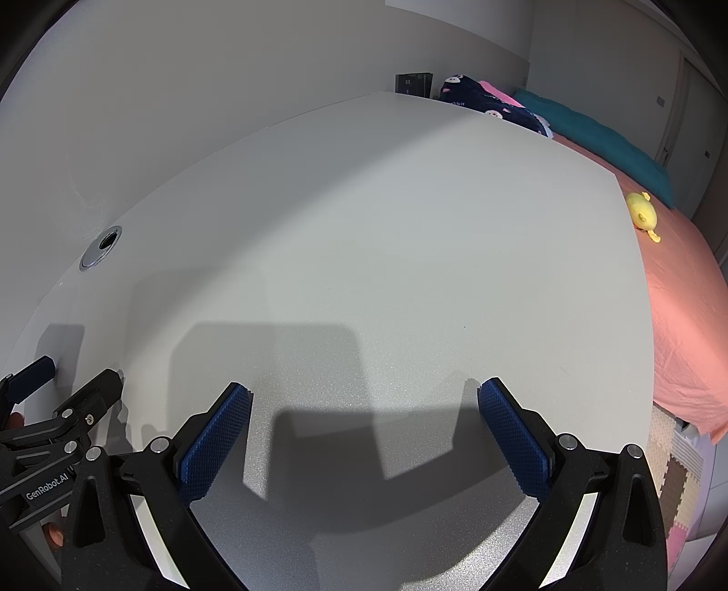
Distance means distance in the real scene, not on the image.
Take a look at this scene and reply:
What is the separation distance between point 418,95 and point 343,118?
407 mm

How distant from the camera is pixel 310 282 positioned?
5.87 inches

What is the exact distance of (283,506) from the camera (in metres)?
0.09

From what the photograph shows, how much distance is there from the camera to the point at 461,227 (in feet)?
0.58

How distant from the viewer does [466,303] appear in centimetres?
14.3

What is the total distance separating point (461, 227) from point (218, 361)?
0.551 ft

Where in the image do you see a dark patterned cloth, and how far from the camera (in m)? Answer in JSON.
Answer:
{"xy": [487, 105], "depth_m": 0.503}

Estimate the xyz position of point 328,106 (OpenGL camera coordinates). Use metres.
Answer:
(-0.056, 0.320, -0.364)

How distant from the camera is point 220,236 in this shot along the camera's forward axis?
0.17 meters

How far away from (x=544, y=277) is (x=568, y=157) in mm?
287

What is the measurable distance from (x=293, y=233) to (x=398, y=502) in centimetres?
15.9

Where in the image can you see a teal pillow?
(605, 141)

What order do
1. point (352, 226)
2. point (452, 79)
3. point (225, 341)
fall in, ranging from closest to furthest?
point (225, 341) < point (352, 226) < point (452, 79)

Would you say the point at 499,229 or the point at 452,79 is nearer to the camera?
the point at 499,229

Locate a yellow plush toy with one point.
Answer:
(643, 214)

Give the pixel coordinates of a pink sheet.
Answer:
(683,296)

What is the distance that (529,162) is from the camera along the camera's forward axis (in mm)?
247

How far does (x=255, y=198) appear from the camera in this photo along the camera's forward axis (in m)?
0.20

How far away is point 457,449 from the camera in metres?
0.10

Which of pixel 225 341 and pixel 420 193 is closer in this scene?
pixel 225 341

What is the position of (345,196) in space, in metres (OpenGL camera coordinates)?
(-0.013, 0.080, -0.194)
